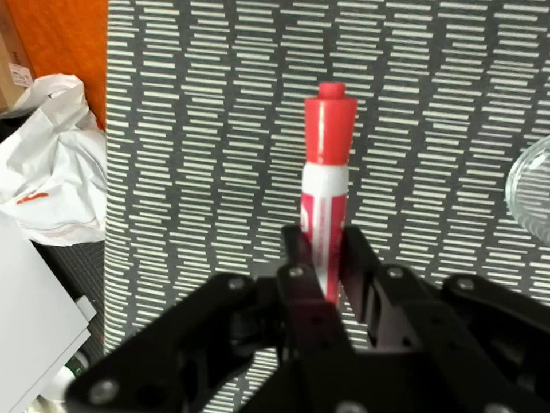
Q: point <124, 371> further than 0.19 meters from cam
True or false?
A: false
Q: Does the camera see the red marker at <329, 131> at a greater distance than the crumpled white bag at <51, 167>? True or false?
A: false
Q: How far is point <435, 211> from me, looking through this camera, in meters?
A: Somewhere near 0.326 meters.
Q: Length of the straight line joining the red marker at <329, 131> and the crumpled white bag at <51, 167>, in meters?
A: roughly 0.737 meters
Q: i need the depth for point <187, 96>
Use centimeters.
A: 31.1 centimeters or so.
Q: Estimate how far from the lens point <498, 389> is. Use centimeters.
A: The camera is 7.7 centimeters from point <498, 389>.
